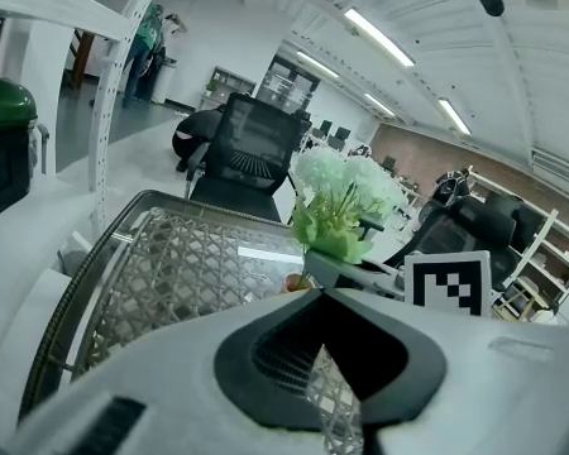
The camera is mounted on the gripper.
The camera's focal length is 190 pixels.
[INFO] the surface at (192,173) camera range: 0.7 metres
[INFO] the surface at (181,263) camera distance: 0.4 metres
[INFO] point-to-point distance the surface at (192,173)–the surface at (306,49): 4.6 metres
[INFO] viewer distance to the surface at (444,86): 2.0 metres
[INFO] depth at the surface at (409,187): 3.8 metres
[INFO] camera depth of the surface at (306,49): 3.2 metres
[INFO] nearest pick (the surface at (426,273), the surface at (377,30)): The surface at (426,273)
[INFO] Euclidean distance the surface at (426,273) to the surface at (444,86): 4.0 metres
